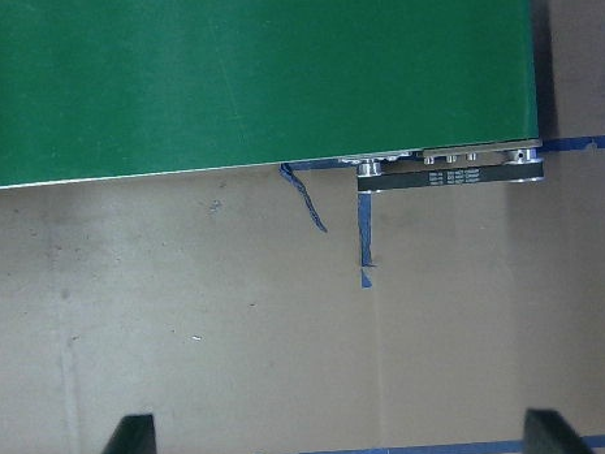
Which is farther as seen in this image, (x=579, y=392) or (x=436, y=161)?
(x=579, y=392)

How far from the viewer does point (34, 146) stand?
0.403 metres

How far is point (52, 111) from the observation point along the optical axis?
401mm

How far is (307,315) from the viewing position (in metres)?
0.488

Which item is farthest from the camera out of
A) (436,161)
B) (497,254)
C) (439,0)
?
(497,254)

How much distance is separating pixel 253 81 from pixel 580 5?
0.863ft

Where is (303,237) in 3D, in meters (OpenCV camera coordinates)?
(0.001, 0.008, 0.481)

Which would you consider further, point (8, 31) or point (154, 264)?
point (154, 264)

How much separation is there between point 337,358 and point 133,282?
0.175m

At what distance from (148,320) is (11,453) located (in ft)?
0.533

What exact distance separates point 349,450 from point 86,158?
308 mm

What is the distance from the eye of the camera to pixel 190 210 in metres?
0.479

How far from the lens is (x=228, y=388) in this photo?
1.622 feet

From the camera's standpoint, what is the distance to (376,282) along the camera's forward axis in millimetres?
485

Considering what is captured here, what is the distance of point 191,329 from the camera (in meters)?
0.489

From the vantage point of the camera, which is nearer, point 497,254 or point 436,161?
point 436,161

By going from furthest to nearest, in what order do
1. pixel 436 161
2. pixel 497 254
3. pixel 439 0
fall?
1. pixel 497 254
2. pixel 436 161
3. pixel 439 0

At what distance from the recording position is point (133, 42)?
15.66 inches

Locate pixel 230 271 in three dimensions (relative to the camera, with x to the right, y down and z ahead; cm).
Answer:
(-5.7, 3.5, 48.4)

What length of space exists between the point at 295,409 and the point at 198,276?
0.134 meters

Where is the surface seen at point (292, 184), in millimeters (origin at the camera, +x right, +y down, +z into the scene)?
(-8, -34, 476)

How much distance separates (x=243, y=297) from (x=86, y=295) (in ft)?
0.417

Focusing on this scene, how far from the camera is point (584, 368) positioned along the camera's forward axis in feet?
1.613
